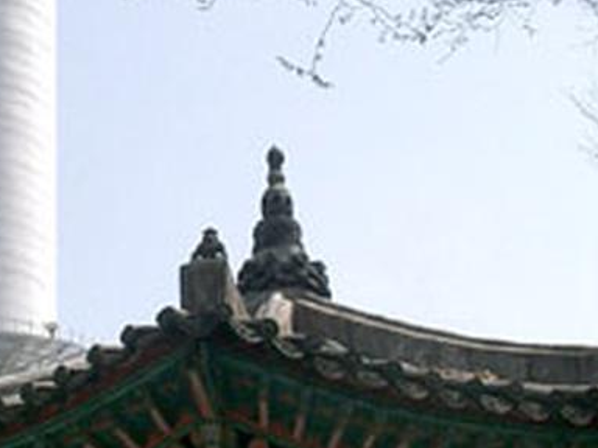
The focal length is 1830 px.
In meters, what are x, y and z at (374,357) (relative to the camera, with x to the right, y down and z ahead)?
(0.36, 0.64, 8.75)

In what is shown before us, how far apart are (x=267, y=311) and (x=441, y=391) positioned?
71.2 inches

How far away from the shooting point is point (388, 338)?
31.5 feet

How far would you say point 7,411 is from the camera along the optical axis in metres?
8.00

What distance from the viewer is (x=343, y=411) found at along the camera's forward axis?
789cm

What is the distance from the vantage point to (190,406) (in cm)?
780

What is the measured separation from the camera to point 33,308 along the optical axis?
3733 cm

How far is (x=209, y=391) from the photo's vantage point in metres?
7.65

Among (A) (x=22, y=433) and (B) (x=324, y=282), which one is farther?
(B) (x=324, y=282)

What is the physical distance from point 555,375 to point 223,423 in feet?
7.74

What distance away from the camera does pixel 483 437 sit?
26.7 ft

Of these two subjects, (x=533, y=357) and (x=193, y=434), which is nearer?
(x=193, y=434)

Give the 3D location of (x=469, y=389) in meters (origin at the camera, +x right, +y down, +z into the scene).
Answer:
(0.74, 0.72, 7.96)

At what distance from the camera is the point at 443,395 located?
7892mm

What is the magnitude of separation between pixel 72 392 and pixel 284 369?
942 mm

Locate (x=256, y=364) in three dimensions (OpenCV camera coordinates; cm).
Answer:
(-18, 59, 759)

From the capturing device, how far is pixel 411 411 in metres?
7.94

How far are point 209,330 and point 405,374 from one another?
3.05 feet

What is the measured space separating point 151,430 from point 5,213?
2941 cm

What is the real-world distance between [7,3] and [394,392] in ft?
104

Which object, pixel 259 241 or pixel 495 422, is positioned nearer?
pixel 495 422
